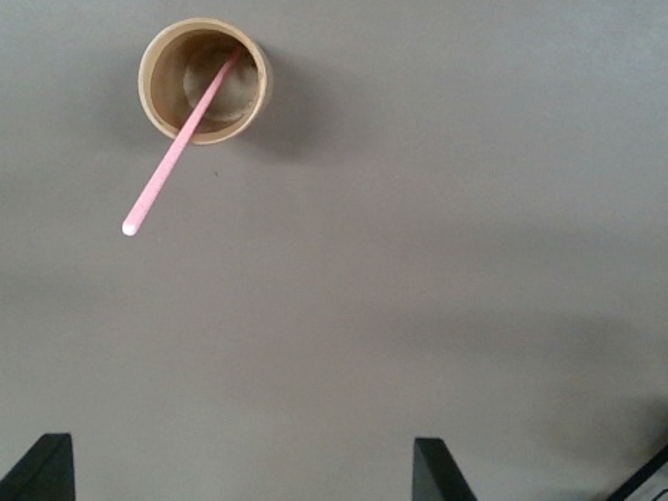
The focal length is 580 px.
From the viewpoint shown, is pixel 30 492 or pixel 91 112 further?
pixel 91 112

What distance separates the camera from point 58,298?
1.739ft

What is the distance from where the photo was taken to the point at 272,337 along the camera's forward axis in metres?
0.551

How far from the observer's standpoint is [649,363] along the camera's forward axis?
0.577 meters

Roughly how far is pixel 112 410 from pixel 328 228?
0.287 meters

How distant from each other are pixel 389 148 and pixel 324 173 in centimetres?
6.1

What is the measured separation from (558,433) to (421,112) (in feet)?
1.144

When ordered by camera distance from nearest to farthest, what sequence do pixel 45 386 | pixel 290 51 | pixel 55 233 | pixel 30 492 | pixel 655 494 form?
pixel 30 492, pixel 290 51, pixel 55 233, pixel 45 386, pixel 655 494

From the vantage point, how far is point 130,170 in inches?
19.64

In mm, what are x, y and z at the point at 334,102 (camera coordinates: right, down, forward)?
(0, -127, 491)

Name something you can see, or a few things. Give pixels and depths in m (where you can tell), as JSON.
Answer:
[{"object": "pale-pink chopstick", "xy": [166, 169], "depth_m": 0.338}, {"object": "tan-brown cup", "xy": [202, 82]}]

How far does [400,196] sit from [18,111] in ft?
1.126

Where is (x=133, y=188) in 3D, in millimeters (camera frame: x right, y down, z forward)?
(-180, -56, 503)

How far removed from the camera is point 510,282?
1.793ft

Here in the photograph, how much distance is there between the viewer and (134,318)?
1.769 feet

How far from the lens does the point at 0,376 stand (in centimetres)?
55.0

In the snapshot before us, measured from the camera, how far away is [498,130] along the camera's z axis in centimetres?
50.6

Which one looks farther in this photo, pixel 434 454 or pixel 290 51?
pixel 290 51
